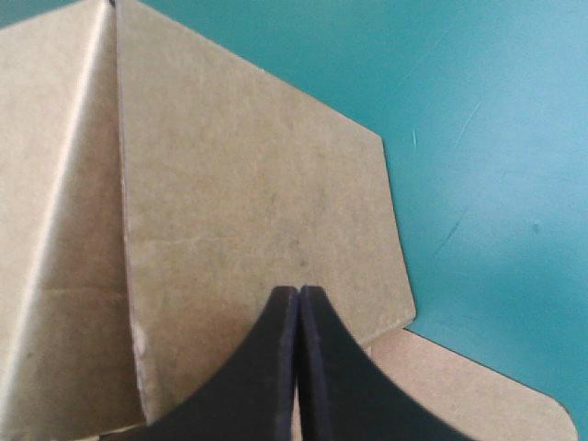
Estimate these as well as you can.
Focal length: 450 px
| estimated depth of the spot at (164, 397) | 96 millimetres |
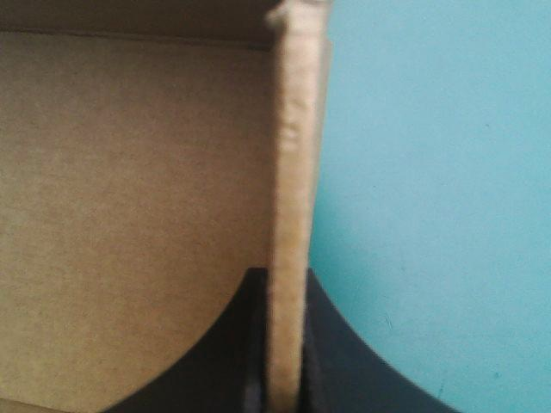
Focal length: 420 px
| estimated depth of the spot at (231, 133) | 163 millimetres |
